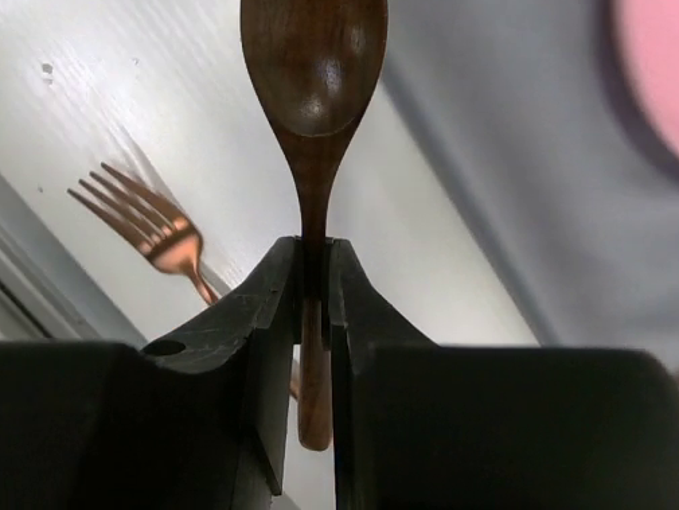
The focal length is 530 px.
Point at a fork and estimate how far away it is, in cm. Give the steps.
Position in the image: (148, 220)
Opposite edges: (137, 251), (177, 205)
Apparent size = √((177 − 137)² + (251 − 205)²) = 61 px
Physical size ≈ 2.7 cm
Depth = focal length × physical size / apparent size = 530 × 2.7 / 61 = 23.5 cm
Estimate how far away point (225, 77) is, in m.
0.219
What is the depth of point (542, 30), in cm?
21.8
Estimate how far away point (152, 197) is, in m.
0.229
